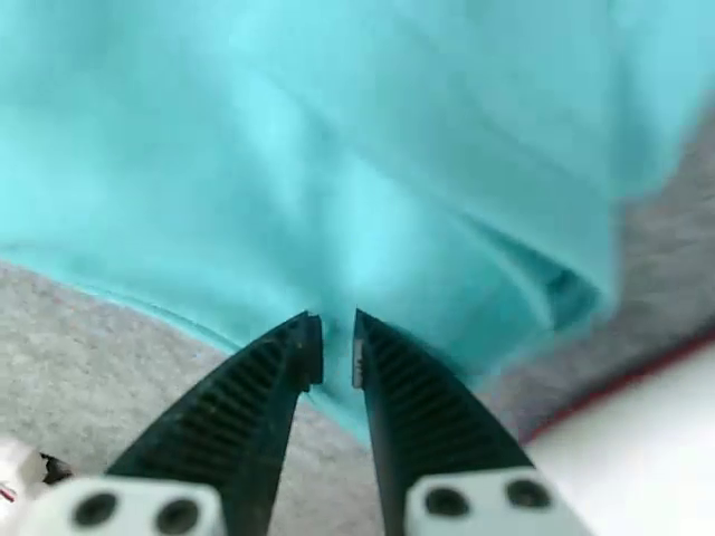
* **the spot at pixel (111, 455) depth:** 9 inches
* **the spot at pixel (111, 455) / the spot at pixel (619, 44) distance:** 10 inches
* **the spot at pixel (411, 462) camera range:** 3 inches
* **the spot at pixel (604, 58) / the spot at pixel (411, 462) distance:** 3 inches
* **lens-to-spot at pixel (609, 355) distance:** 5 inches
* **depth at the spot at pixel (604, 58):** 4 inches
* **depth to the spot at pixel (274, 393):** 4 inches
